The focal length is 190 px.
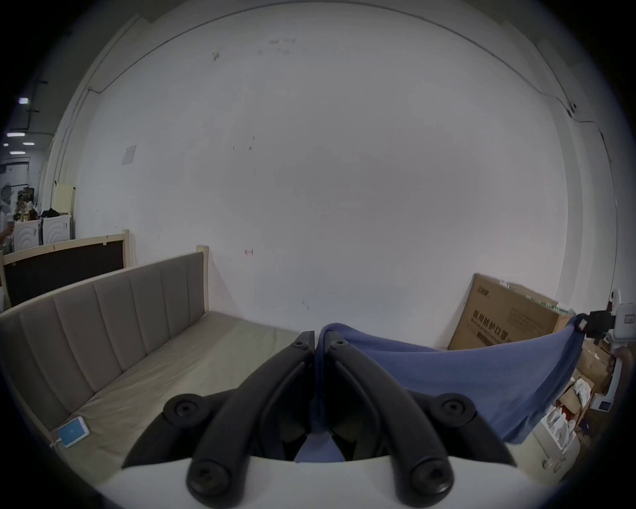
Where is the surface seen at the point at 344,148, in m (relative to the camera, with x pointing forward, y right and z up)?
(0.821, 0.131, 0.523)

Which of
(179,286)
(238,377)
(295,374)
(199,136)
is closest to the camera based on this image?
(295,374)

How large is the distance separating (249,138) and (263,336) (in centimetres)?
104.7

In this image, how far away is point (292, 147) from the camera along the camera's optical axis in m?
0.840

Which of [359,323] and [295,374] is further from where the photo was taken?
[359,323]

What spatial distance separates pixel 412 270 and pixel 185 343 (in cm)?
115.0

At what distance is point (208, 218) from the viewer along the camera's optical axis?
3.051 feet

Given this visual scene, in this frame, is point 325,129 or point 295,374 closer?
point 295,374

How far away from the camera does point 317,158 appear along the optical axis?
0.840 m

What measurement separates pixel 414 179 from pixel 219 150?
1.061 metres

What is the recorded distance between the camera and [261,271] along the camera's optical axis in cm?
94.9

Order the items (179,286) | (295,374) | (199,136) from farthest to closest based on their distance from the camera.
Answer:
(199,136) > (179,286) > (295,374)

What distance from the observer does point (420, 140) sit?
77.5cm

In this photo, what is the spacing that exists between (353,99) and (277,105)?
414 millimetres

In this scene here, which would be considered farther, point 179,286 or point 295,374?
point 179,286

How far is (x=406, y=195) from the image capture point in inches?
32.69

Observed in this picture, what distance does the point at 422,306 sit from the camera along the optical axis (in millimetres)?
905

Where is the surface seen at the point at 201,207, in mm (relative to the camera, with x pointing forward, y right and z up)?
(924, -667, 273)

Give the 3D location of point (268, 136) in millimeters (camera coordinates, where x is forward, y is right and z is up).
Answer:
(839, -259, 623)

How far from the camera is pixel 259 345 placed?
79.0 cm

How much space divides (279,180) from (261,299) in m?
0.628

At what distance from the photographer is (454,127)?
0.730 meters

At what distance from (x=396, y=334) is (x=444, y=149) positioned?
1.060 metres
